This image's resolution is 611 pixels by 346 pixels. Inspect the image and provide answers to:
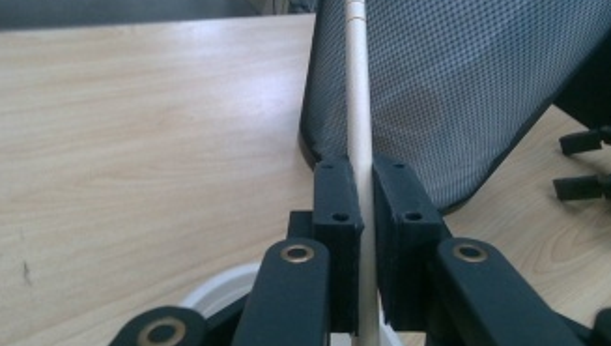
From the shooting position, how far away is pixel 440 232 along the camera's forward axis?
77mm

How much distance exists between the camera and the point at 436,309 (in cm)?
7.6

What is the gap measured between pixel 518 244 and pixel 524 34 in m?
0.205

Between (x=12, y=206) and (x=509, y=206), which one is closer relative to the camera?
(x=12, y=206)

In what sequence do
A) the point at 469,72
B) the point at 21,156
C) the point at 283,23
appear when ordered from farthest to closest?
the point at 283,23 > the point at 21,156 > the point at 469,72

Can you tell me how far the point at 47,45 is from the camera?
421mm

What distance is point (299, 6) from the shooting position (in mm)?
2022

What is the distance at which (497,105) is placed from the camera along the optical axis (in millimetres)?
266

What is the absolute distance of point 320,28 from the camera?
0.313m

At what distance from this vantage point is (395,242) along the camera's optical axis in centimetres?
7.8

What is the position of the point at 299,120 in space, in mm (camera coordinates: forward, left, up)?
(395, 5, 51)

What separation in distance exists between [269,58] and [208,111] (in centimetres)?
13.3

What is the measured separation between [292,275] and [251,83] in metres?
0.405

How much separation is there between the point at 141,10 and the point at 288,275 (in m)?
1.931

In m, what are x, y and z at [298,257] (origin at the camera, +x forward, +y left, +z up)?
(0.072, 0.001, -0.015)

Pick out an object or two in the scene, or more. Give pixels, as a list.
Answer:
- thin wooden stick (354, 83)

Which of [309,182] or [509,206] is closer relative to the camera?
[309,182]

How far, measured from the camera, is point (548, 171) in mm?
448
